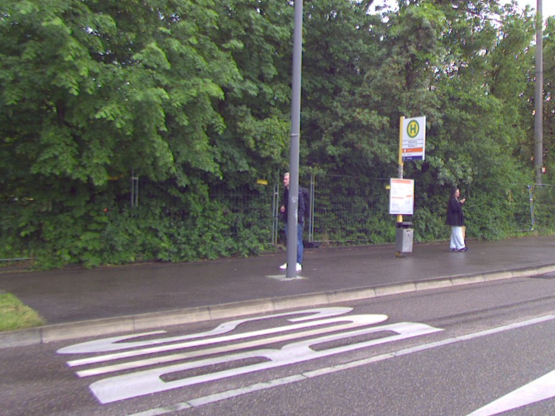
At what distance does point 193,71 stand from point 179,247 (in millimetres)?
3764

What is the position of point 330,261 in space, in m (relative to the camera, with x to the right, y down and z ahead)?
(1.17, 1.14, 12.16)

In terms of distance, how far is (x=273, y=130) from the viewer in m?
13.4

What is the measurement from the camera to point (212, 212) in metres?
13.5

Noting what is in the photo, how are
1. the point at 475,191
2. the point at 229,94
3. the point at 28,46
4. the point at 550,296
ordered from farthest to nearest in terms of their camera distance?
the point at 475,191 → the point at 229,94 → the point at 28,46 → the point at 550,296

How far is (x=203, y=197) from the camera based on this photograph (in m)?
13.9

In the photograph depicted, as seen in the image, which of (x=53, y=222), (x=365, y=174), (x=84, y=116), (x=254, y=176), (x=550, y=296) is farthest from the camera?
(x=365, y=174)

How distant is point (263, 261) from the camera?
13019mm

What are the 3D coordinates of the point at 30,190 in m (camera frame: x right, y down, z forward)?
(-4.68, -0.32, 11.68)

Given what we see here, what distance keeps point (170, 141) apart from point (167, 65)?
1449 millimetres

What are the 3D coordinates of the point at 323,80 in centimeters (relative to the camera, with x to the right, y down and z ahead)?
(133, -354, 1597)

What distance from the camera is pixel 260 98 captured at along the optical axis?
47.8 feet

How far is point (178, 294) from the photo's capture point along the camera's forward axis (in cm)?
842

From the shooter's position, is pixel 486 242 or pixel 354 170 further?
pixel 354 170

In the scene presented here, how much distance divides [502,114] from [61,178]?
14366 millimetres

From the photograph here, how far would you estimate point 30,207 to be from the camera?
38.2ft

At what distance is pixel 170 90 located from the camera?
10.7 meters

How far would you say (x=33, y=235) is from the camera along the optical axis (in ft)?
39.9

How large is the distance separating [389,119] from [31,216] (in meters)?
9.60

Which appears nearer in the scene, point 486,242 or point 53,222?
point 53,222

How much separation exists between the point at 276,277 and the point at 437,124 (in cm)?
904

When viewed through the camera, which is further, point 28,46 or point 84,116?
point 84,116

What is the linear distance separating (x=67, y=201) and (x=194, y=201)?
8.47 ft
